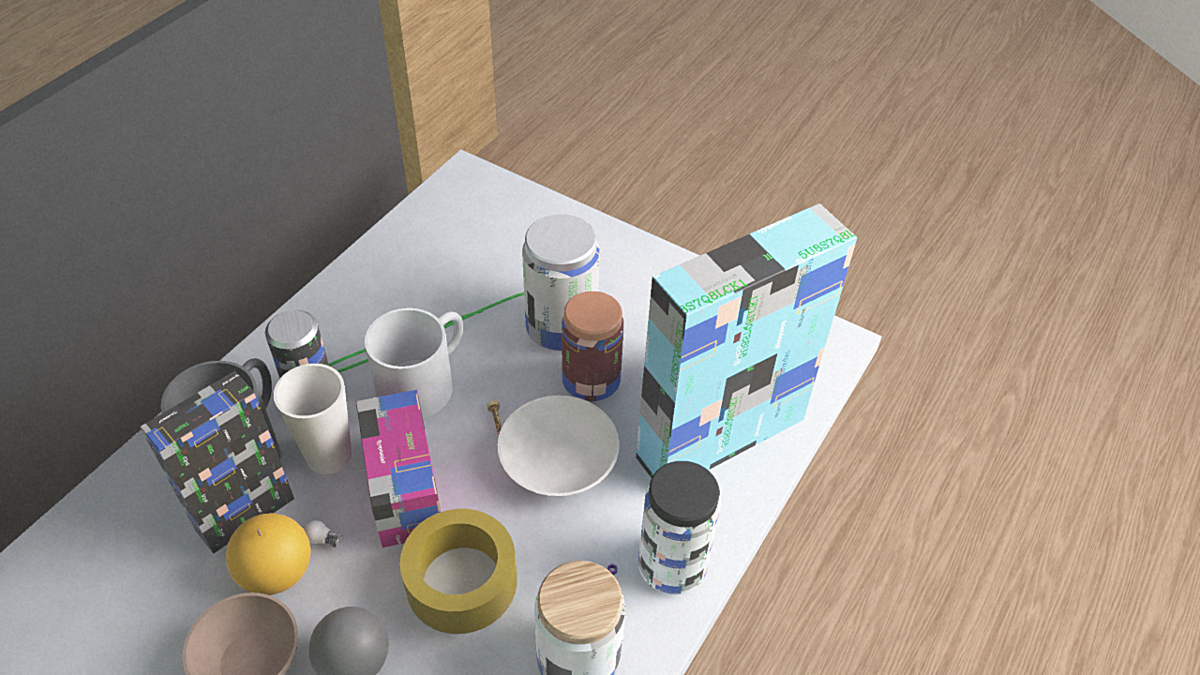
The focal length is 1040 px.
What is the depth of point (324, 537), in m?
1.03
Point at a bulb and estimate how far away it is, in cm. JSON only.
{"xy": [322, 534], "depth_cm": 103.5}
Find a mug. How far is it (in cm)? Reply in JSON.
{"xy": [412, 347], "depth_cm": 118.6}
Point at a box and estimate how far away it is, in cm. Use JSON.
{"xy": [397, 465], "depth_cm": 101.9}
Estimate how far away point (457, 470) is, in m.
1.11
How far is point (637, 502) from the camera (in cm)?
109.0
